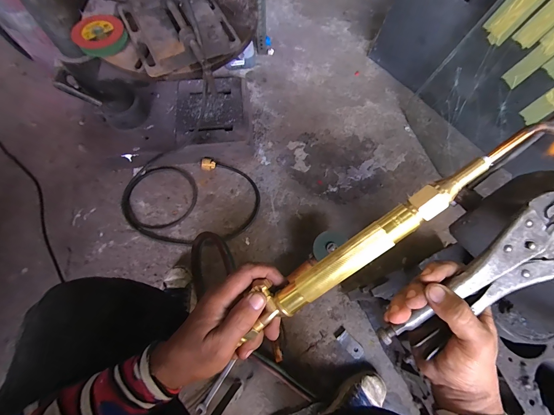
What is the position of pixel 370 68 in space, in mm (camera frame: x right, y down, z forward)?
(394, -587, 1160)

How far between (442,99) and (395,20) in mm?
375

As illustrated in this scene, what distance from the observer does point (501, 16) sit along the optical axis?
735 mm

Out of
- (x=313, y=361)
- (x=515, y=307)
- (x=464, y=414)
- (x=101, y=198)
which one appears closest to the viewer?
(x=464, y=414)

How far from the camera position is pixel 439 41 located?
939 millimetres

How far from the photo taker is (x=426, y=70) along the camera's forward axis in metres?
1.015

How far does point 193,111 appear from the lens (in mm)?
989

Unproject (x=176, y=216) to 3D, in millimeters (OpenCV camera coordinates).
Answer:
(-320, 30, 922)

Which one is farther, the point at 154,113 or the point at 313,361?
the point at 154,113

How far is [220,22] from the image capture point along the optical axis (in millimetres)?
601

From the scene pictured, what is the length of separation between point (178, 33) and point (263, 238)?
570mm

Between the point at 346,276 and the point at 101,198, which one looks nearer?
the point at 346,276

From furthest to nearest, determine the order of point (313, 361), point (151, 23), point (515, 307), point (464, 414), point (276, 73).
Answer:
point (276, 73) > point (313, 361) > point (151, 23) > point (515, 307) > point (464, 414)

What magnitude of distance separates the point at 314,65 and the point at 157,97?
63.7 centimetres

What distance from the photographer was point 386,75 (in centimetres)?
114.3

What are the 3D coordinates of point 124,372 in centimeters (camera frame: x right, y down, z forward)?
(-14.7, 16.0, 28.5)

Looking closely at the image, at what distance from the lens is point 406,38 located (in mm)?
1034

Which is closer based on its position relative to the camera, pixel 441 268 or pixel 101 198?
pixel 441 268

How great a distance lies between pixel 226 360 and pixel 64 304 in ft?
0.782

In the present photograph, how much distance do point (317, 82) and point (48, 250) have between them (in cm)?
110.9

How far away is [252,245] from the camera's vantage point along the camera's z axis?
880 millimetres

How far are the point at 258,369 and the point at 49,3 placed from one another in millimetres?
973

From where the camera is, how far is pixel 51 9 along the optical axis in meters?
0.634
